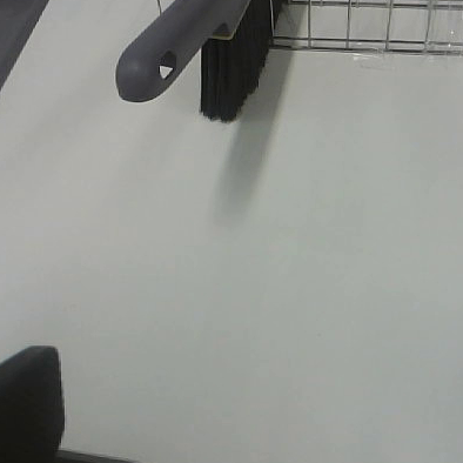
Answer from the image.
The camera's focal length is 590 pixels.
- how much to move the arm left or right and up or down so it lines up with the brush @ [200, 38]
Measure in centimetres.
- 4.9 cm left, 5.5 cm up.
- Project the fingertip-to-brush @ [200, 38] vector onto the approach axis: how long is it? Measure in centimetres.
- 29.3 cm.
